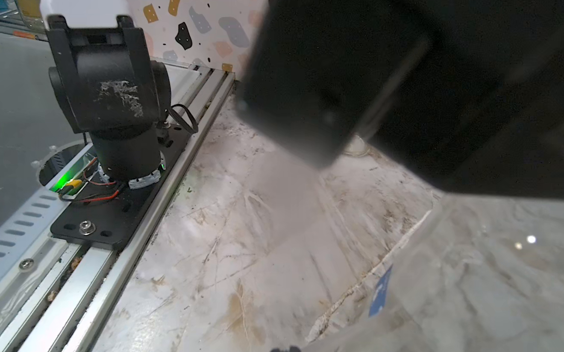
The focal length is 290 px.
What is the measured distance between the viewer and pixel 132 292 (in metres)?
0.247

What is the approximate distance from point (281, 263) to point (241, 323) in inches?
2.74

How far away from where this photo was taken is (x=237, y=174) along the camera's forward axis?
0.378 meters

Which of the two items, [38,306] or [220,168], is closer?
[38,306]

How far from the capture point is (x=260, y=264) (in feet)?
0.928

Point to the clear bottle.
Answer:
(480, 300)

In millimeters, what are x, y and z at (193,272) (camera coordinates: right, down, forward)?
(-84, 86, 267)

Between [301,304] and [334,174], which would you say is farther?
[334,174]

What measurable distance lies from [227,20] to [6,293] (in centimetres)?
48.7

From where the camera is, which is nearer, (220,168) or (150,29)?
(220,168)

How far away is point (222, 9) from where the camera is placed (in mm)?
533

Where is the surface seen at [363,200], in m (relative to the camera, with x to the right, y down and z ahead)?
(0.107, 0.031, 0.373)

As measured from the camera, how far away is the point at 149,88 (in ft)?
0.845

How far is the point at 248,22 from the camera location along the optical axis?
540 mm

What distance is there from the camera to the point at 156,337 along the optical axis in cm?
22.2

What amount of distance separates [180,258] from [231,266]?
50 millimetres

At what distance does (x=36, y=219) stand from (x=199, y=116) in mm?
248

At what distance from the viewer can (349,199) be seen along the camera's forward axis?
37.1 centimetres
